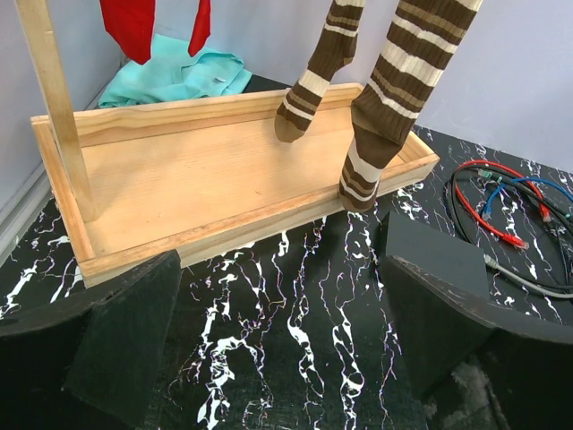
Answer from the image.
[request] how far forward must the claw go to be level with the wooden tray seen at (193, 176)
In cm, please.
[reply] 27.7
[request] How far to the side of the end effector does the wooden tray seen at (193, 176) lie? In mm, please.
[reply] 131 left
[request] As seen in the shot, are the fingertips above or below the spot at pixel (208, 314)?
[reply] above
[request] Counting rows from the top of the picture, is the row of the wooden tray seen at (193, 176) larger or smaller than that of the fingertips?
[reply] smaller
